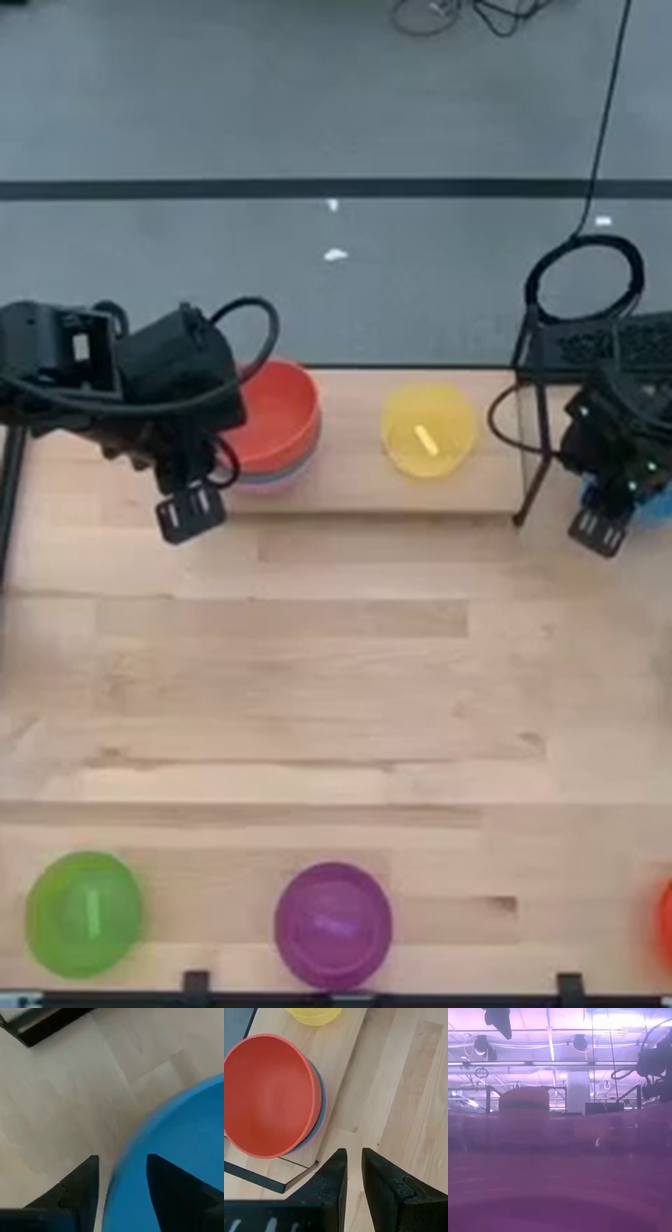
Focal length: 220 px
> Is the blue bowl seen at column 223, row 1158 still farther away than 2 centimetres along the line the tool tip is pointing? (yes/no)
Yes.
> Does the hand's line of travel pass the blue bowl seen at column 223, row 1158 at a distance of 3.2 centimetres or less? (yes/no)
No.
